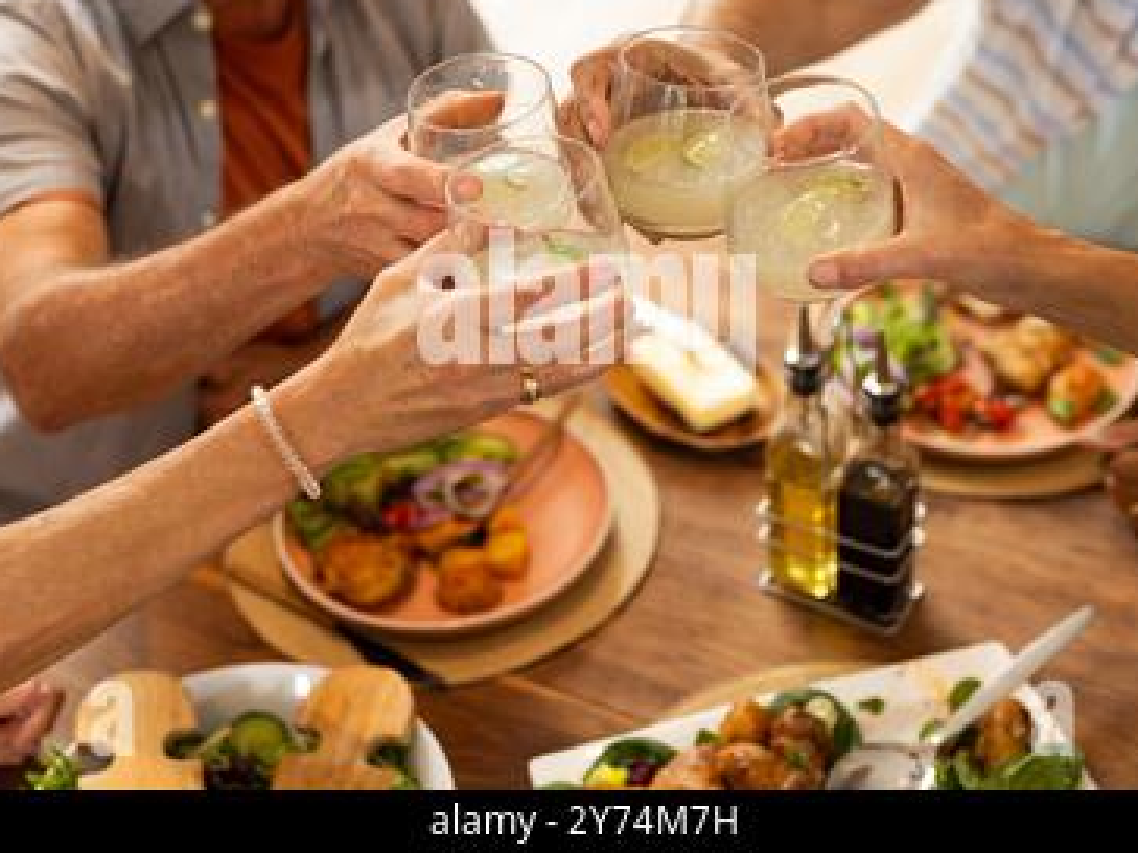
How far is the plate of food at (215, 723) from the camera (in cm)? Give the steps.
Edge pixels: (30, 774), (453, 774)
Actual size ≈ 34.4 cm
Size in the image = 453 - 30 = 423 px
Focal length ≈ 1780 px
Depth = focal length × actual size / size in the image = 1780 × 34.4 / 423 = 144.8 cm
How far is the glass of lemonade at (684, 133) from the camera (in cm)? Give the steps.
Edge pixels: (682, 25), (682, 240)
Actual size ≈ 14.8 cm
Size in the image = 240 - 25 = 215 px
Depth = focal length × actual size / size in the image = 1780 × 14.8 / 215 = 122.5 cm
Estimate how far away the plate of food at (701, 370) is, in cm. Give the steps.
Edge pixels: (615, 367), (765, 438)
Actual size ≈ 16.5 cm
Size in the image = √((765 - 615)² + (438 - 367)²) = 166 px
Depth = focal length × actual size / size in the image = 1780 × 16.5 / 166 = 176.9 cm
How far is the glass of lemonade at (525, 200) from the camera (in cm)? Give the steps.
Edge pixels: (450, 226), (615, 203)
Actual size ≈ 10.1 cm
Size in the image = √((615 - 450)² + (226 - 203)²) = 167 px
Depth = focal length × actual size / size in the image = 1780 × 10.1 / 167 = 107.7 cm
